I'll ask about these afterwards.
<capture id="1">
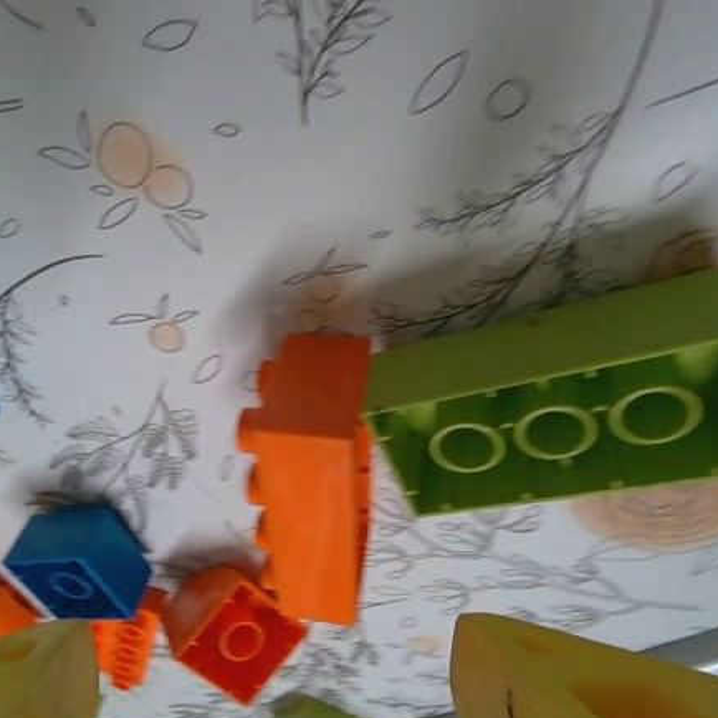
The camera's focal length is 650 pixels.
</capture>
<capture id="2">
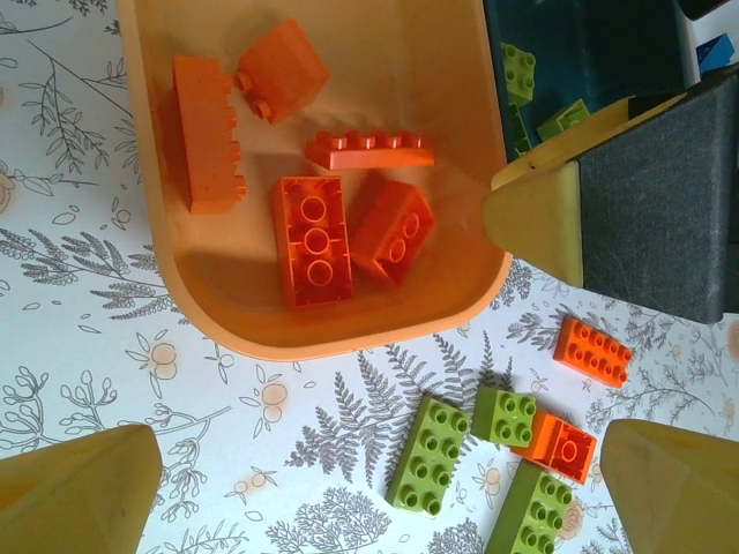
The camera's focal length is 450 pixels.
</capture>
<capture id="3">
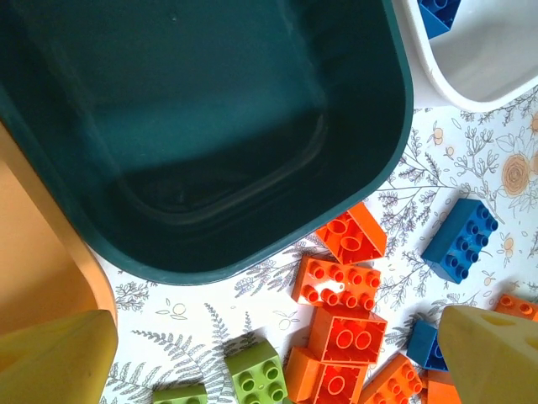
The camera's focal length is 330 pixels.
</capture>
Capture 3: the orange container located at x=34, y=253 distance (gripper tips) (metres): 0.139
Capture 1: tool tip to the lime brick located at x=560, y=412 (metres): 0.070
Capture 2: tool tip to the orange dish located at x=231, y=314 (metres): 0.145
